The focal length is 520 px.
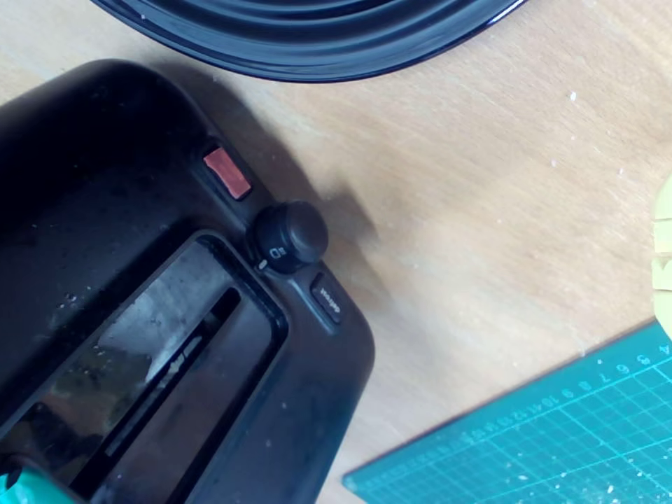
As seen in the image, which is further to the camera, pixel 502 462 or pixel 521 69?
pixel 502 462

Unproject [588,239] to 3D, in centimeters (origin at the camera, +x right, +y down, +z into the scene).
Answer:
(13.3, -0.7, 26.9)

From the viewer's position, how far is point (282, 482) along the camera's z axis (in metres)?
0.243

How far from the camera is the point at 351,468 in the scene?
0.511m

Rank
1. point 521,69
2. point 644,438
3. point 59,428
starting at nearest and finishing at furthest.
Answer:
point 59,428 < point 521,69 < point 644,438

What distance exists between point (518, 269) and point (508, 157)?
71 mm

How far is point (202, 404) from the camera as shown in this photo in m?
0.224

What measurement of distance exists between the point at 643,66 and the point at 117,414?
25.1cm

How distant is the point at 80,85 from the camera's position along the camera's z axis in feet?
0.798

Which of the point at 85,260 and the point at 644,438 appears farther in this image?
the point at 644,438

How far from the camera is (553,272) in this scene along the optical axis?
29.0cm

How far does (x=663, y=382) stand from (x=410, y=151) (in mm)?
204

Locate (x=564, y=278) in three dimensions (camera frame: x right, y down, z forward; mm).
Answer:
(129, 15, 289)

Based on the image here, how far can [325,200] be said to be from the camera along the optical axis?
32.7 centimetres

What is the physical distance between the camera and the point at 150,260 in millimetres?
226

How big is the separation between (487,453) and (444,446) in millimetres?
36

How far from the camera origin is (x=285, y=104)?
297mm

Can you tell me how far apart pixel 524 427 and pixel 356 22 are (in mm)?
297

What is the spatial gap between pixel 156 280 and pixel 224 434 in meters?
0.071

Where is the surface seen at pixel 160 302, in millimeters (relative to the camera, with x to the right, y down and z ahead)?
(-73, 21, 223)

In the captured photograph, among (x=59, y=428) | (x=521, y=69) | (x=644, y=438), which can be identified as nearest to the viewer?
(x=59, y=428)

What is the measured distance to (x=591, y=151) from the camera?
243mm
